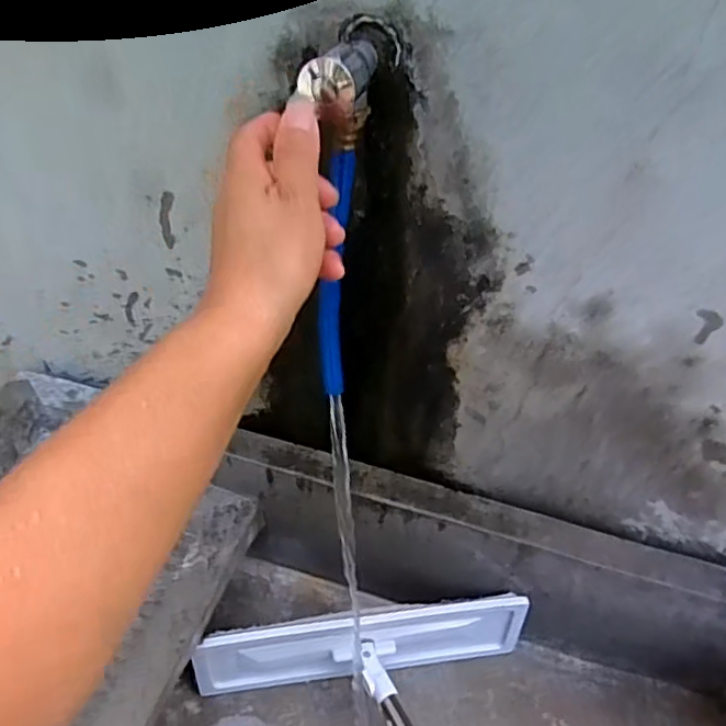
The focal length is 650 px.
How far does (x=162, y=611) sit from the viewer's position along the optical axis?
59.5 centimetres

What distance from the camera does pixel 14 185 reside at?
54.8 cm

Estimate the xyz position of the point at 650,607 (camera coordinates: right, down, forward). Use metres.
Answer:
(0.276, 0.234, 0.624)

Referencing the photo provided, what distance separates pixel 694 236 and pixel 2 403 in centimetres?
64.6

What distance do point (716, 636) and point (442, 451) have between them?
314 millimetres

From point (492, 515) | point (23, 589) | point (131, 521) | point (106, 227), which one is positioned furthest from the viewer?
point (492, 515)

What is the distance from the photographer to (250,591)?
29.71 inches

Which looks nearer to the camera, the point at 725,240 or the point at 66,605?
the point at 66,605

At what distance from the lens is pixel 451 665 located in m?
0.718

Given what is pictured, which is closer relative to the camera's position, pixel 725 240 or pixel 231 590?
pixel 725 240

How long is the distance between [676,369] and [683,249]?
0.106m

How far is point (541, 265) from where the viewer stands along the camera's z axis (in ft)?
1.548

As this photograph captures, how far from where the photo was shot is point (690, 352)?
48.2 cm

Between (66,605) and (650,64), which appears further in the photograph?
(650,64)

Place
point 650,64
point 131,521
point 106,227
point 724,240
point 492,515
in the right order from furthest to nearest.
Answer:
1. point 492,515
2. point 106,227
3. point 724,240
4. point 650,64
5. point 131,521

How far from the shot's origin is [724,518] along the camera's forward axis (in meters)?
0.592

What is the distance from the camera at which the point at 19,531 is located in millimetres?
233

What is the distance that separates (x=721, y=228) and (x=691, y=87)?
0.323 feet

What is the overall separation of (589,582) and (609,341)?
0.265 metres

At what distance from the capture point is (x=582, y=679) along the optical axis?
712 millimetres

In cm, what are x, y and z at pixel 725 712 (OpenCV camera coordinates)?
(38.4, 37.0, 68.9)

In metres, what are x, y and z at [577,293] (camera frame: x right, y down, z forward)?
(0.158, -0.051, 0.479)

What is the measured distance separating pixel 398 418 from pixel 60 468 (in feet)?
1.329
